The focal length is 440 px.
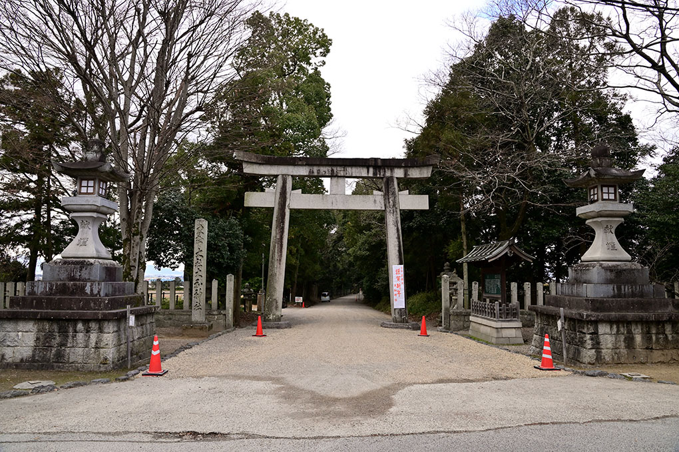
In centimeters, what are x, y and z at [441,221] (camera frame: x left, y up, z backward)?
(-520, 24, -2266)

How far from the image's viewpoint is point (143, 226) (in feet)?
44.6

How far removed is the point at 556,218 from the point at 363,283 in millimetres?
23165

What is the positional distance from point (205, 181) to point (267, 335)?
578 centimetres

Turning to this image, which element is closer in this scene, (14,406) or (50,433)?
(50,433)

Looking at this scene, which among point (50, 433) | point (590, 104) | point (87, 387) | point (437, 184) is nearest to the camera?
point (50, 433)

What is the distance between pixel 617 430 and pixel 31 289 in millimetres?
9225

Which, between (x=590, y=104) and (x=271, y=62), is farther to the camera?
(x=590, y=104)

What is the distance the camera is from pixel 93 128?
1270cm

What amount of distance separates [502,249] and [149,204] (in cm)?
1063

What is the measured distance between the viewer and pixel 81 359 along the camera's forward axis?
7.75 m

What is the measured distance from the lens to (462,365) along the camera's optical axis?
858cm

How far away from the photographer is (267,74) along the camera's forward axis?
1509 centimetres

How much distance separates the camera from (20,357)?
7.78 m

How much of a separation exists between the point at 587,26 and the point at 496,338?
8877mm

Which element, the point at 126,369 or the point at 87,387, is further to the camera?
the point at 126,369

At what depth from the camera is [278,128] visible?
57.4ft

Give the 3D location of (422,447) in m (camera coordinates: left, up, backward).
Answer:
(-0.78, -2.10, -4.19)

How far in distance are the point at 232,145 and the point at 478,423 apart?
11763 mm

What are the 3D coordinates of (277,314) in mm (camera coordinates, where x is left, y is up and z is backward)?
(2172, -3122, -15609)

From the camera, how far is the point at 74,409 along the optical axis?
17.8 feet

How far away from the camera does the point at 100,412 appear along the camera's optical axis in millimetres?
5328

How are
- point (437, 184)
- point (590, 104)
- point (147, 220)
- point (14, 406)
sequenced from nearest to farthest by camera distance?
point (14, 406), point (147, 220), point (590, 104), point (437, 184)
